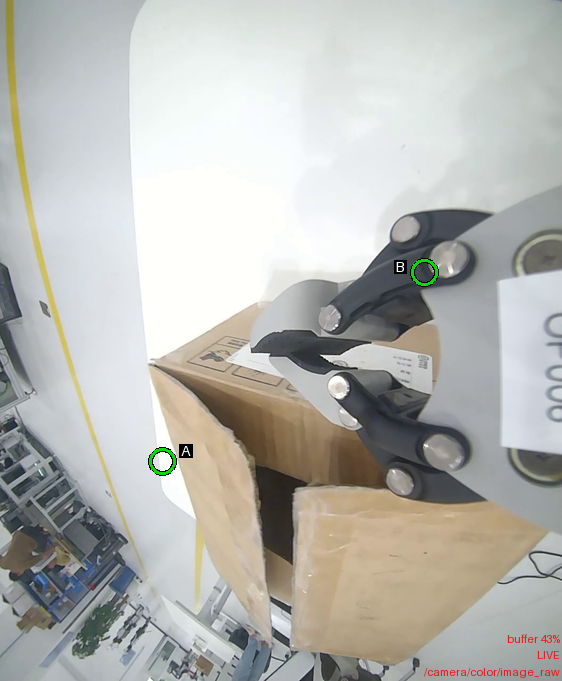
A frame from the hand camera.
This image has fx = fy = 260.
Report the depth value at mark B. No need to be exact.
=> Around 0.06 m.
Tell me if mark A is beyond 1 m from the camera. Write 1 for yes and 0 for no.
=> 0
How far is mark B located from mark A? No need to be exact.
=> About 0.73 m.
